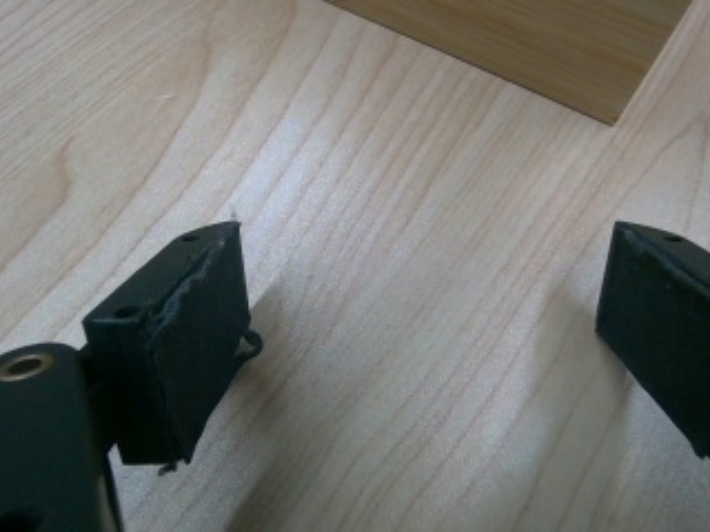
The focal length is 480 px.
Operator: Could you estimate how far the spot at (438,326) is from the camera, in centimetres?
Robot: 10.1 centimetres
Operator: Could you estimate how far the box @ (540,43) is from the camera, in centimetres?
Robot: 11.4 centimetres
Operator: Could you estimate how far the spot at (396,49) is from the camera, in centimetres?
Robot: 13.5 centimetres
